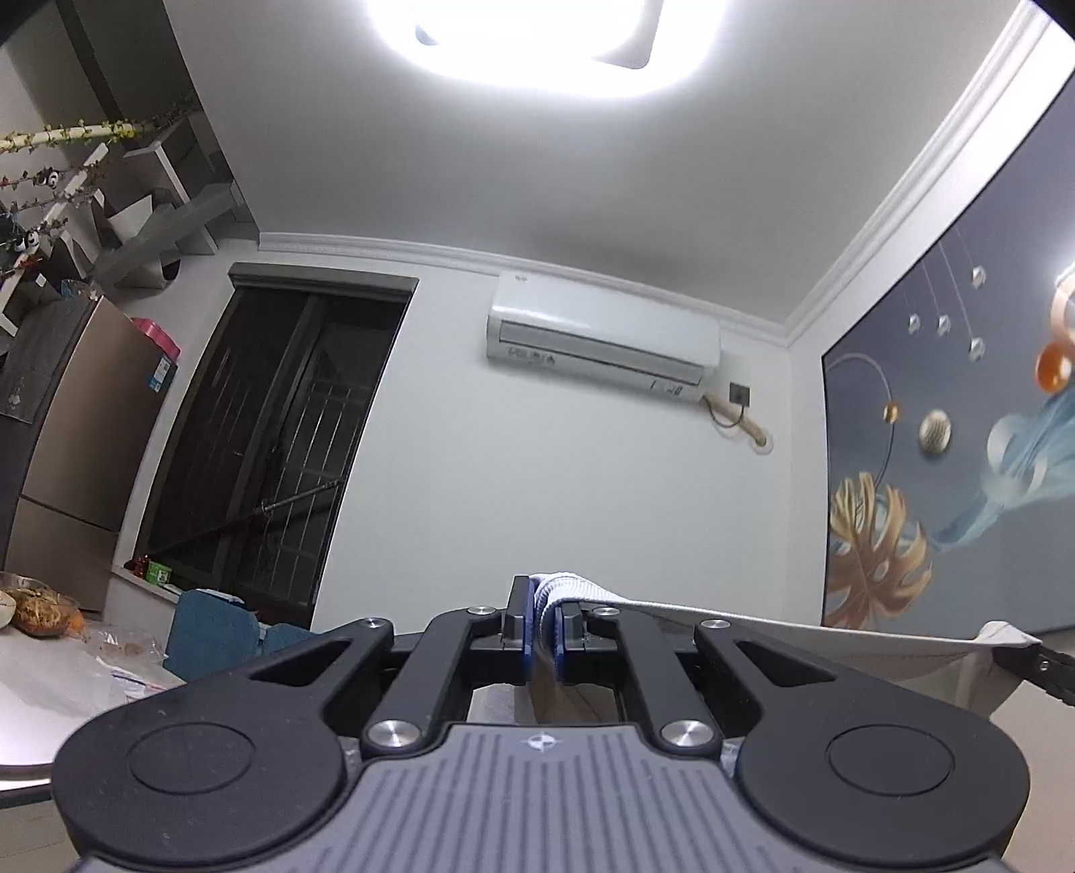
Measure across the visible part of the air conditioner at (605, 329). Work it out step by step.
Real size ≈ 32.6 cm
Edge pixels: (594, 378), (614, 291)
Size in pixels = √((614 - 594)² + (378 - 291)²) = 89 px
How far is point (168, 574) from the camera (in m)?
1.516
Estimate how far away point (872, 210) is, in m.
1.174
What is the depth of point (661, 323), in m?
1.692
